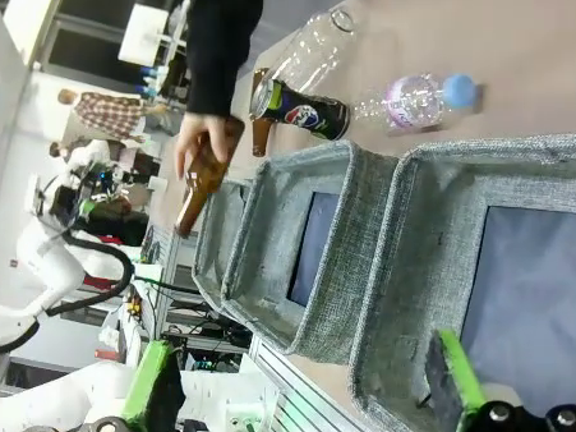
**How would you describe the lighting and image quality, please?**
Brightly lit, but slightly soft and grainy.

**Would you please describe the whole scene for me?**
A person's hand in a dark sleeve holds a brown bottle near grey fabric baskets on a table, with a dark can, a clear plastic bottle with a blue cap and other bottles nearby. The view appears turned on its side. In the background there are people, a white robot arm and assorted equipment in a bright room.

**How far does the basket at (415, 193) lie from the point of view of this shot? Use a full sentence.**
In camera coordinates, the basket at (415, 193) has a depth of 37.7 cm.

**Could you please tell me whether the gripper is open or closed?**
The gripper is open, with its two green-edged fingers spread apart.

